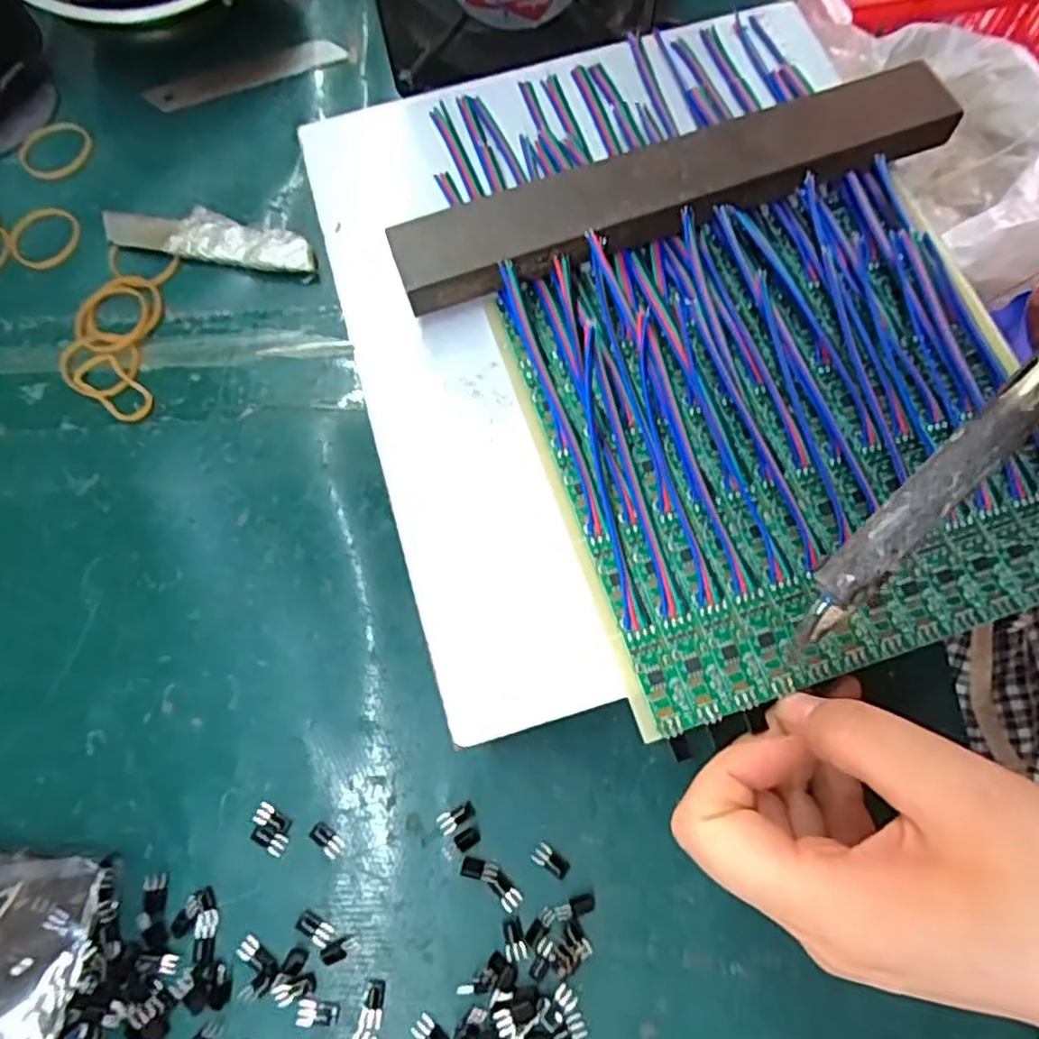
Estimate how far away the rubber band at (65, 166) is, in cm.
33.1
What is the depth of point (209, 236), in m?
0.302
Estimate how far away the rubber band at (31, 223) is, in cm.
31.3
